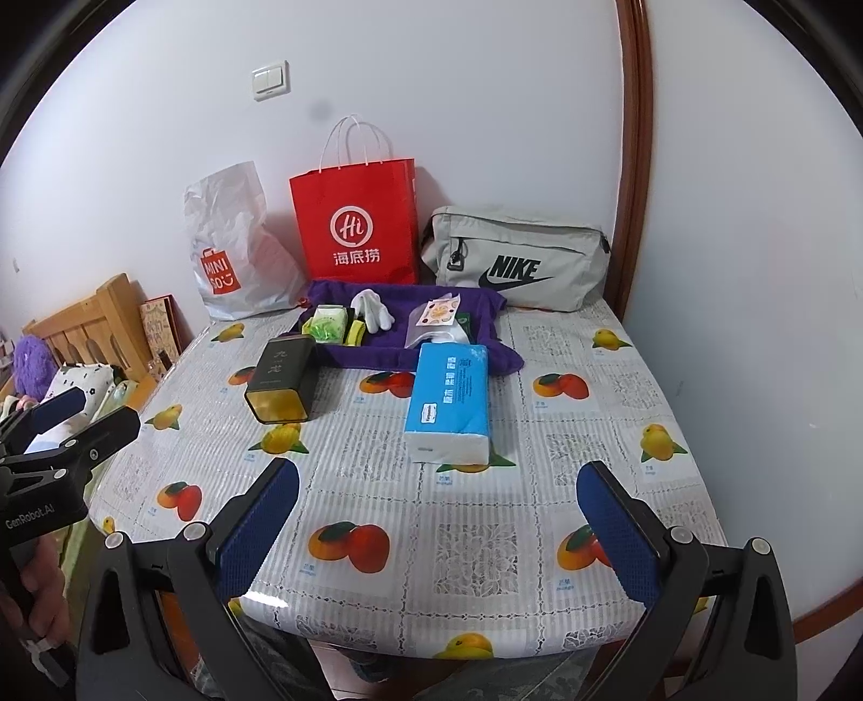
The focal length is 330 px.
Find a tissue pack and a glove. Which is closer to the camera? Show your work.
Tissue pack: at (450, 402), depth ~ 35.8 cm
Glove: at (372, 308), depth ~ 54.5 cm
Compare the depths: 35.8 < 54.5
Answer: tissue pack
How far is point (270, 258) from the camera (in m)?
0.580
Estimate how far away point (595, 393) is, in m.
0.440
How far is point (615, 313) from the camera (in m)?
0.786
